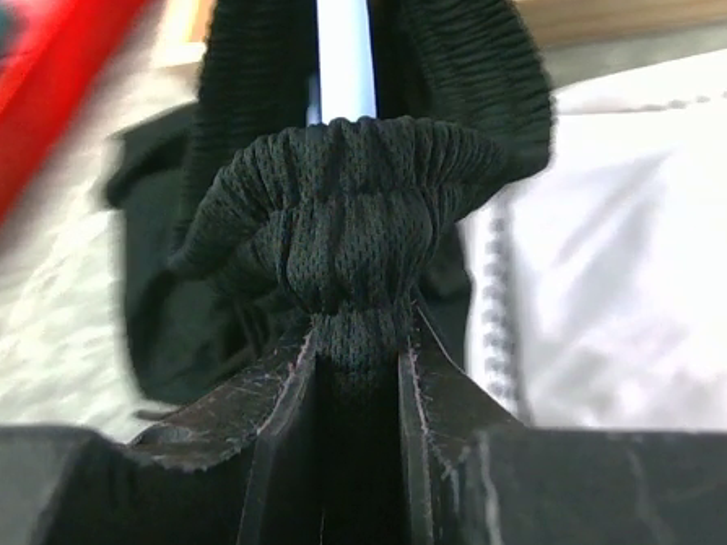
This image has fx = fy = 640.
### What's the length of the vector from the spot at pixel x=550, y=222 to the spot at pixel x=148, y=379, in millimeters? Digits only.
282

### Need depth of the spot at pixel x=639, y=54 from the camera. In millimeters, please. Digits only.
387

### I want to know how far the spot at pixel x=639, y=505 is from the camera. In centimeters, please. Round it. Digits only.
3

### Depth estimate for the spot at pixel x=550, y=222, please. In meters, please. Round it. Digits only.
0.31

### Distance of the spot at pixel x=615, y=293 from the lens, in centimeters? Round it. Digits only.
29

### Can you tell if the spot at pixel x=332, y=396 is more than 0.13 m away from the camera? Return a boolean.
False

